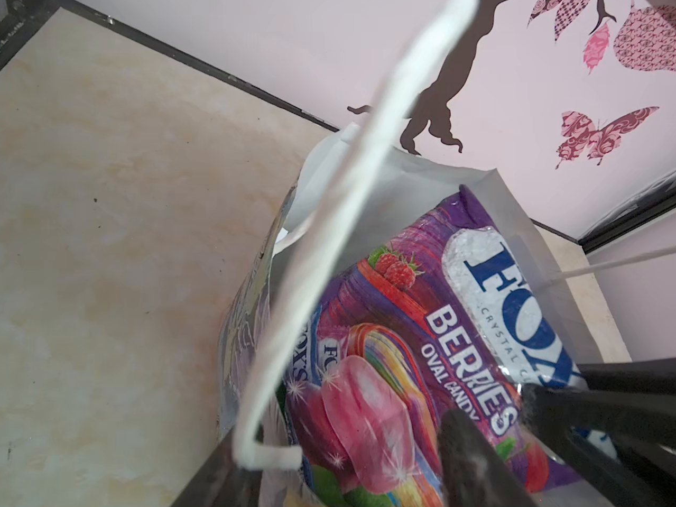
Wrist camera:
**how far pixel <672, 465> from pixel <643, 16>
[A] 1398 mm
[B] 649 mm**
[B]

**What is the depth value of pixel <376, 361>?
[A] 144 mm
[B] 217 mm
[C] 96 mm**
[A]

**How far off is pixel <618, 125> from whoever took this picture?
[A] 662 mm
[B] 333 mm**
[A]

**Guess how far pixel <573, 109> is from the lens.
[A] 1325 mm
[B] 303 mm
[C] 145 mm
[D] 634 mm**
[D]

**What's the depth of pixel <643, 16> in this frame?
[A] 499 mm
[B] 155 mm
[C] 895 mm
[D] 278 mm**
[A]

**What depth does the camera see pixel <263, 151> at?
[A] 504 mm
[B] 777 mm**
[A]

